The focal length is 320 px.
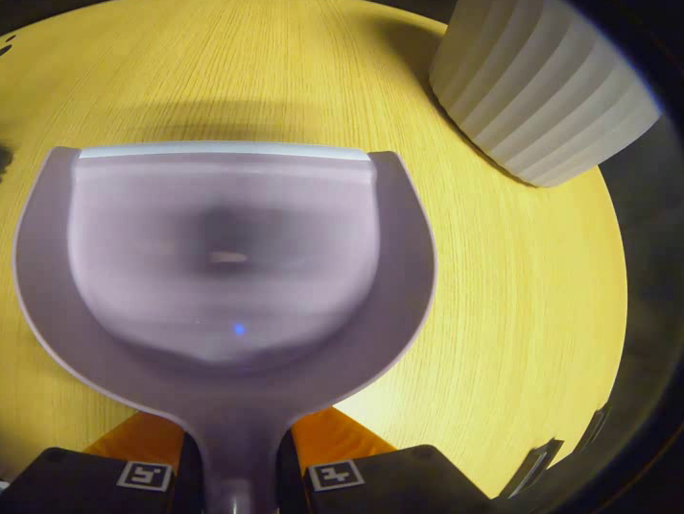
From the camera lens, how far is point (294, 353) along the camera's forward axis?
0.140 meters

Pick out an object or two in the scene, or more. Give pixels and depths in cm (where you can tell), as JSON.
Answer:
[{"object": "white ribbed garbage bin", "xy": [538, 93]}, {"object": "lilac dustpan", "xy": [221, 256], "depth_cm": 14.0}]

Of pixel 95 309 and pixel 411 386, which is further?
pixel 411 386

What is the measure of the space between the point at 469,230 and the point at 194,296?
19.4 cm

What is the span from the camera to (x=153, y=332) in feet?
0.390

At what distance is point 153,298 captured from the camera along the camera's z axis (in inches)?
4.86

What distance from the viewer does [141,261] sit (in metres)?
0.125

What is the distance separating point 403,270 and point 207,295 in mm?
96

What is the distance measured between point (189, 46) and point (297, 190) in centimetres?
22.6

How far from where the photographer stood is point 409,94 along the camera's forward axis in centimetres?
25.0

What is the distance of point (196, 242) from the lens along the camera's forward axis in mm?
137

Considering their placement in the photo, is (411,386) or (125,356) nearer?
(125,356)

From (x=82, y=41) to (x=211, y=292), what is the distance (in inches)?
14.83

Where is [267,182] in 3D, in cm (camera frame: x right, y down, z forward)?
(-3.8, -4.5, 15.4)

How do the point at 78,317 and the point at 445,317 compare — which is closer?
the point at 78,317

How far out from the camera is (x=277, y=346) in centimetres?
13.8

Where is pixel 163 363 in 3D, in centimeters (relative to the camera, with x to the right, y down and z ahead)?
(-7.8, 5.7, 11.6)

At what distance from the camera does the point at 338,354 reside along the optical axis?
13.6 cm
